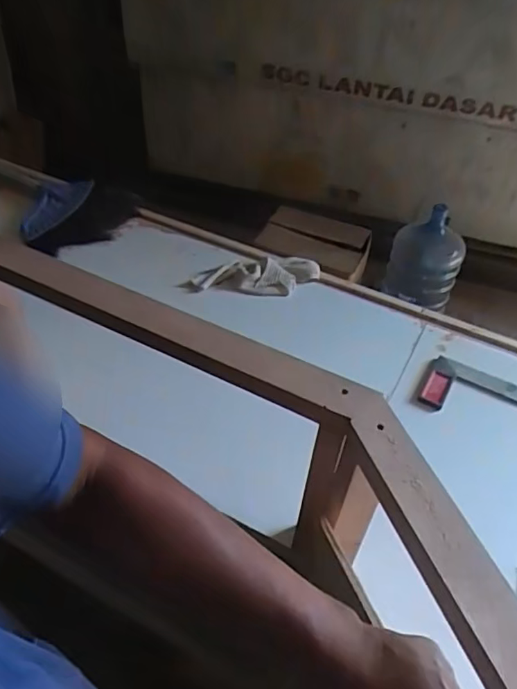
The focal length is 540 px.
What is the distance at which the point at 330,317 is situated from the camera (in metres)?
1.125

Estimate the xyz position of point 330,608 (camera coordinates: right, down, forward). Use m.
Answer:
(0.054, 0.196, 0.399)

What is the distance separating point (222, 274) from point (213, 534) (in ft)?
2.668

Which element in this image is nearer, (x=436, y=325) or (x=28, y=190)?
(x=436, y=325)

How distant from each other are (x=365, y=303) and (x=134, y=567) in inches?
33.24

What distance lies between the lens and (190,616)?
0.404 metres

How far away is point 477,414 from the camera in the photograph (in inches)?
35.76

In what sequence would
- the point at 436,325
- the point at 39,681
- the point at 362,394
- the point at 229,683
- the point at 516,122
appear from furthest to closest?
the point at 516,122 → the point at 229,683 → the point at 436,325 → the point at 362,394 → the point at 39,681

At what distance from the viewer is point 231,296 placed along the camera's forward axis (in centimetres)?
113.3

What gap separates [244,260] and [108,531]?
0.882 meters

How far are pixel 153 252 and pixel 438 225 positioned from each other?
1375mm

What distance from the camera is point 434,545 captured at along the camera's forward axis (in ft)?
1.380

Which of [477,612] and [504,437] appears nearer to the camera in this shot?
[477,612]

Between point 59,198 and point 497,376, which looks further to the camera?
point 59,198

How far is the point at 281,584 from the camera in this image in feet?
1.287

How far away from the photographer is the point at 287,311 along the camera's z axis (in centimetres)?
113.5

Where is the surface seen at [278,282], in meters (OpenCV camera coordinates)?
(0.044, -0.132, 1.148)

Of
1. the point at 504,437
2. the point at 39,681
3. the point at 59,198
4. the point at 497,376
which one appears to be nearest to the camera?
the point at 39,681

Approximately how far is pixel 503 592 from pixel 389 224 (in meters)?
2.501

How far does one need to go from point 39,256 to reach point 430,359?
697 mm

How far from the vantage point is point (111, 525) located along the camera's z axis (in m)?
0.388

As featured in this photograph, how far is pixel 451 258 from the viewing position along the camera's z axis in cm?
216.3

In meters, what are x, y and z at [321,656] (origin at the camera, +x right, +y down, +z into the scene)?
(0.045, 0.222, 0.383)
